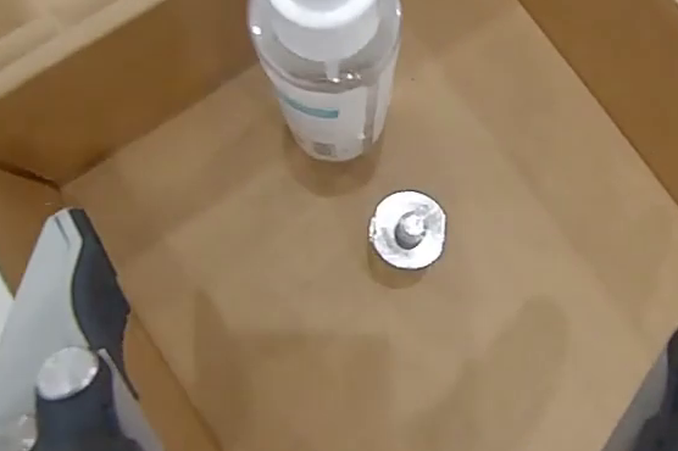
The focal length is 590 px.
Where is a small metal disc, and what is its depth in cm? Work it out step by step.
Location: (407, 230)
Endpoints: (407, 190), (407, 269)
Span in pixels = 269 − 190 = 79 px
Actual span ≈ 2.6 cm
Distance = focal length × actual span / span in pixels = 590 × 2.6 / 79 = 19.4 cm
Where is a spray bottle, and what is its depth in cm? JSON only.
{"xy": [321, 39], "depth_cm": 13.3}
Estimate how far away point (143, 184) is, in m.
0.232
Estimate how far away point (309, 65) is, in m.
0.143
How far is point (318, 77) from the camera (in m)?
0.148
